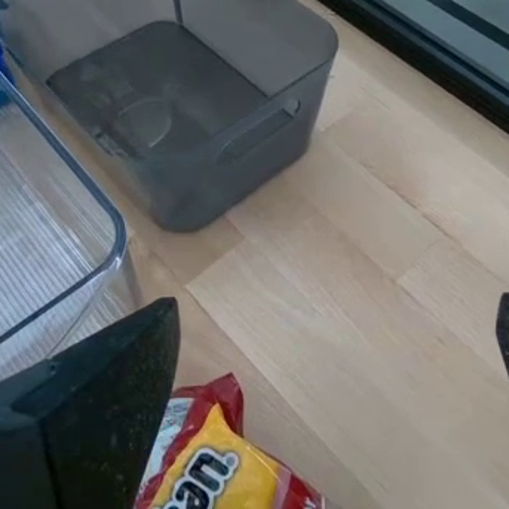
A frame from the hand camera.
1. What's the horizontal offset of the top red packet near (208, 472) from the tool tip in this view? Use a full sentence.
Centering the tool tip on the top red packet near (208, 472) calls for a sideways translation of 0.043m left.
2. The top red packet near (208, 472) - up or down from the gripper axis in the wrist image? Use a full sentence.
As shown by the wrist cam, the gripper reaches the top red packet near (208, 472) in aim by moving down.
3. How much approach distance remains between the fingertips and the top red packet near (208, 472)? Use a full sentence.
The forward distance from the fingertips along the tool axis to the top red packet near (208, 472) is 0.042m.
